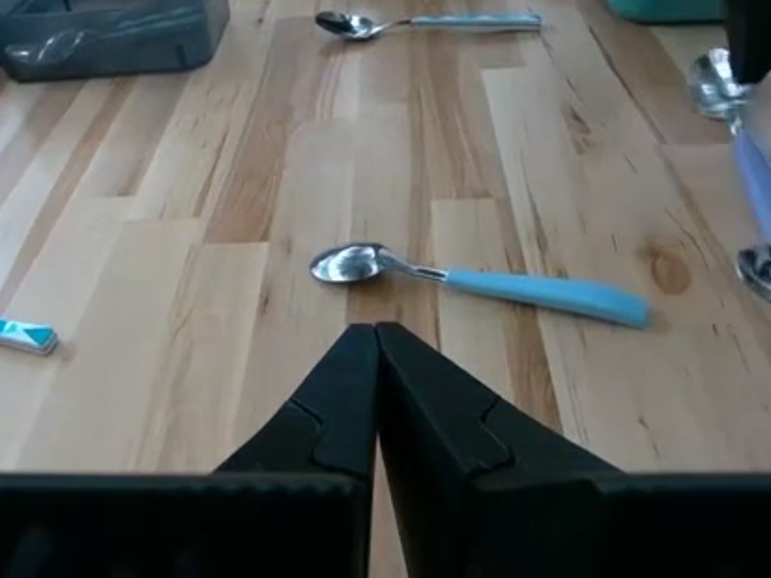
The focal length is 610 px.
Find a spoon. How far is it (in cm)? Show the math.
Position in the image: (350, 262)
Endpoints: (317, 258), (645, 305)
Size in pixels = sqrt((645 - 317)**2 + (305 - 258)**2) = 331 px
Physical size ~ 15.3 cm
Distance = focal length * physical size / size in pixels = 610 * 15.3 / 331 = 28.2 cm
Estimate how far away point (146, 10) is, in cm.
45.7
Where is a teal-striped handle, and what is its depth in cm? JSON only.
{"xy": [23, 335], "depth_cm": 28.8}
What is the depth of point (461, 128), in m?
0.39
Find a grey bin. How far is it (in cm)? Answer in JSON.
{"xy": [105, 17], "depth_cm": 46.2}
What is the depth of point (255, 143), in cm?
40.0
